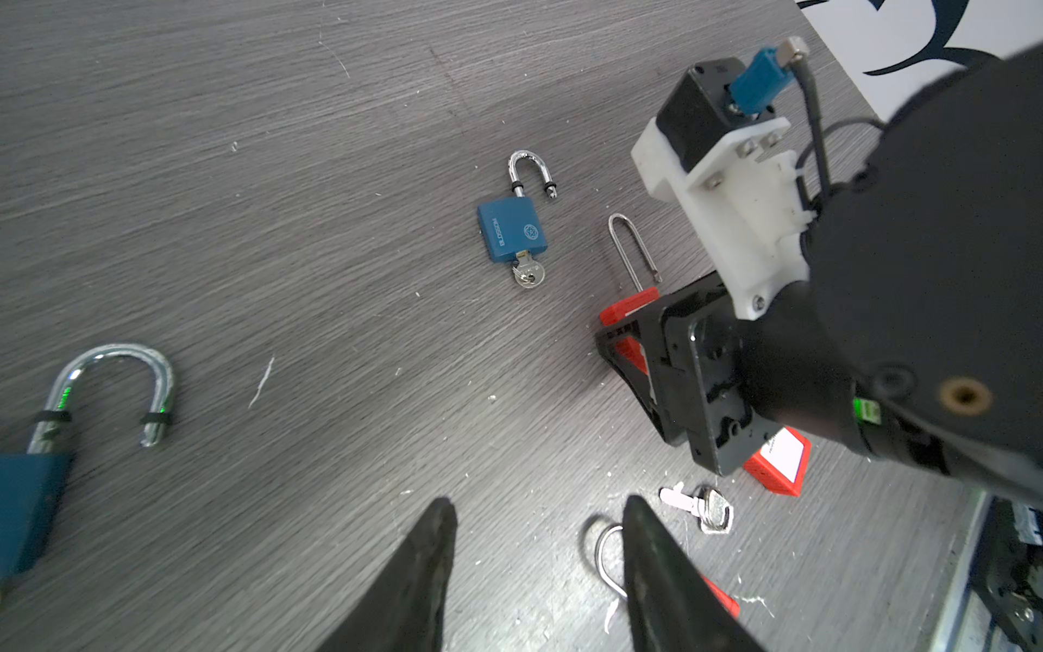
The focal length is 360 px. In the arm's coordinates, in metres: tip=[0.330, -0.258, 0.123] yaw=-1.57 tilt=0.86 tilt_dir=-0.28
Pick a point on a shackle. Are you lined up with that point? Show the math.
Shackle: pixel (161, 422)
Spot straight below the gripper: (468, 487)
Offset right in the picture ≈ -0.135 m
Offset up in the picture ≈ 0.029 m
Picture right, in the arm's axes = (cos(yaw), sin(yaw)) = (cos(-1.57), sin(-1.57)) = (0.001, -1.000)
Picture up, in the arm's axes = (-sin(yaw), cos(yaw)) = (1.000, 0.001)
Move = offset right * picture right + offset up * picture up = -0.135 * (0.001, -1.000) + 0.029 * (1.000, 0.001) = (0.029, 0.135) m
New position = tip + move = (0.330, -0.258) + (0.029, 0.135) = (0.359, -0.123) m
Distance to move = sqrt(0.029^2 + 0.135^2) = 0.138 m
Lined up (within 0.02 m)? 0.138 >= 0.02, so no
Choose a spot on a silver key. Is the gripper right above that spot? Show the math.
Silver key: pixel (708, 506)
Spot straight below the gripper: (468, 487)
Offset right in the picture ≈ 0.151 m
Offset up in the picture ≈ -0.014 m
Picture right, in the arm's axes = (cos(yaw), sin(yaw)) = (cos(-1.57), sin(-1.57)) = (0.001, -1.000)
Picture up, in the arm's axes = (-sin(yaw), cos(yaw)) = (1.000, 0.001)
Move = offset right * picture right + offset up * picture up = 0.151 * (0.001, -1.000) + (-0.014) * (1.000, 0.001) = (-0.014, -0.151) m
New position = tip + move = (0.330, -0.258) + (-0.014, -0.151) = (0.316, -0.409) m
Distance to move = sqrt((-0.014)^2 + (-0.151)^2) = 0.152 m
Lined up (within 0.02 m)? 0.152 >= 0.02, so no
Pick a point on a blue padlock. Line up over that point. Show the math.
Blue padlock: pixel (508, 220)
Spot straight below the gripper: (468, 487)
Offset right in the picture ≈ 0.014 m
Offset up in the picture ≈ 0.145 m
Picture right, in the arm's axes = (cos(yaw), sin(yaw)) = (cos(-1.57), sin(-1.57)) = (0.001, -1.000)
Picture up, in the arm's axes = (-sin(yaw), cos(yaw)) = (1.000, 0.001)
Move = offset right * picture right + offset up * picture up = 0.014 * (0.001, -1.000) + 0.145 * (1.000, 0.001) = (0.145, -0.014) m
New position = tip + move = (0.330, -0.258) + (0.145, -0.014) = (0.475, -0.272) m
Distance to move = sqrt(0.145^2 + (-0.014)^2) = 0.146 m
Already lined up (within 0.02 m)? 0.146 >= 0.02, so no
